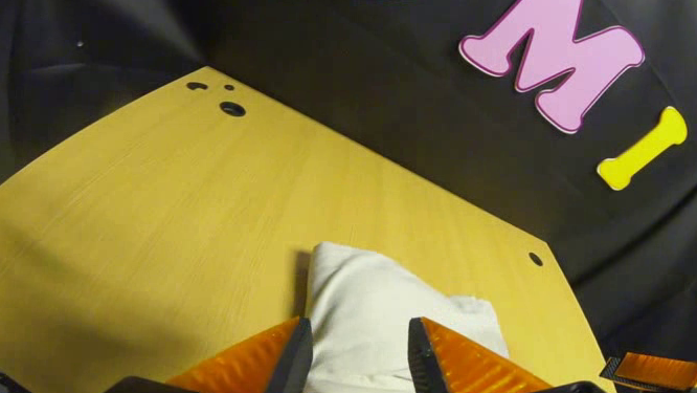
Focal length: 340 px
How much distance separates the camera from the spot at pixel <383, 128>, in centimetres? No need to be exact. It's about 74cm away.
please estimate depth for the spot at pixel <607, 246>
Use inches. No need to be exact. The camera is 36in from the spot at pixel <607, 246>.
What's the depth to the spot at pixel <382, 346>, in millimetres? The spot at pixel <382, 346> sits about 309mm away.
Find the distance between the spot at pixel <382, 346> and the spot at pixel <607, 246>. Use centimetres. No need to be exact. Looks like 107cm.
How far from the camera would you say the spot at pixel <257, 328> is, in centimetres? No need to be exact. It's about 32cm away.
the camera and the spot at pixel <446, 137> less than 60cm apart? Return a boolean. False
